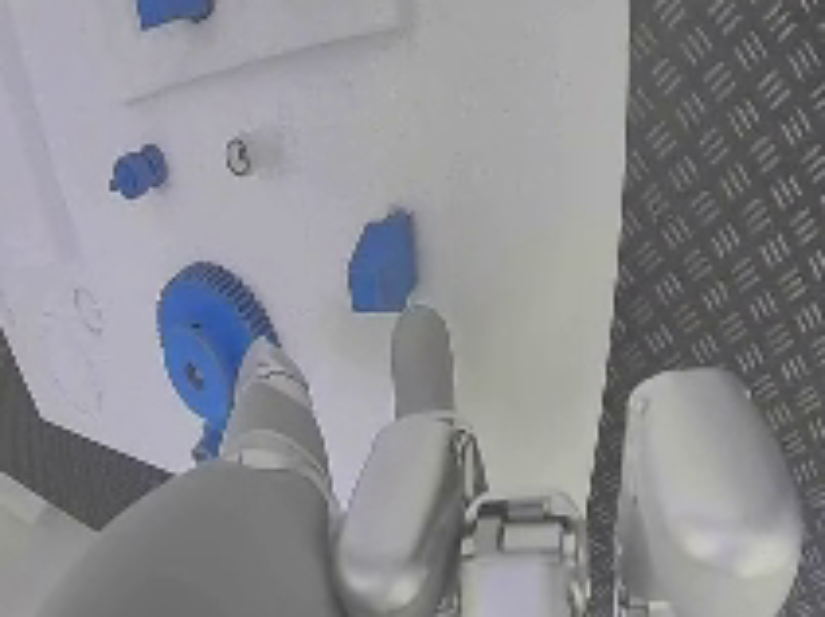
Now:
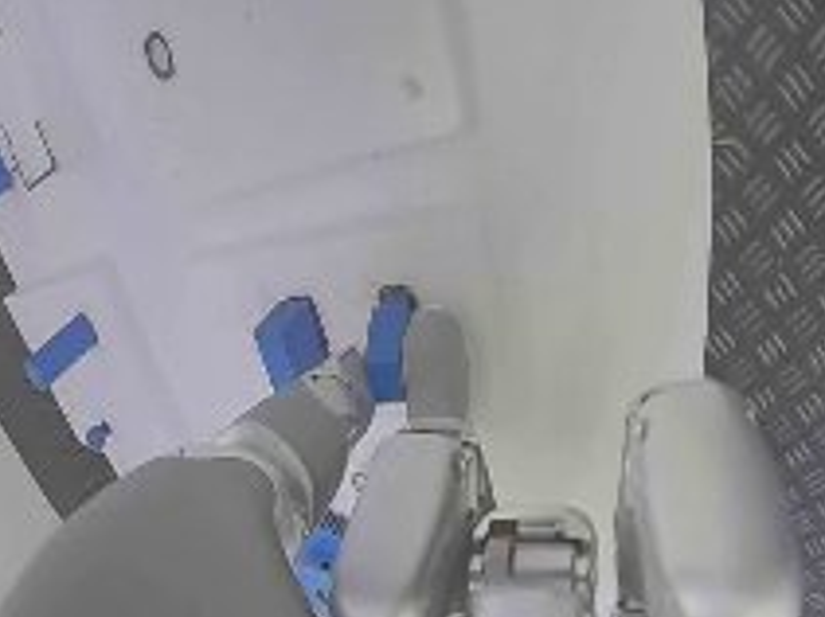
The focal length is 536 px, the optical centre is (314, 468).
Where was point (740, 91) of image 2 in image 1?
out of view
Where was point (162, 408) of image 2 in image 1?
[36, 166]
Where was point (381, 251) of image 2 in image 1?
out of view
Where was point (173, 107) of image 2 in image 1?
out of view
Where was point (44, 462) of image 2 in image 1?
out of view
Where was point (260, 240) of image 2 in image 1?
out of view
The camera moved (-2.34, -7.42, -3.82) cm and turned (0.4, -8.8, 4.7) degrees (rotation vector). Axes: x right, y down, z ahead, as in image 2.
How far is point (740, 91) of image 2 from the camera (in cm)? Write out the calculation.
In image 1: out of view, so can't triangulate
Depth by eye ≈ 7.4 cm
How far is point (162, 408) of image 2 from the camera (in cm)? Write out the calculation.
In image 1: (36, 166)
Lens distortion: too large to triangulate
Depth by eye ≈ 26.6 cm
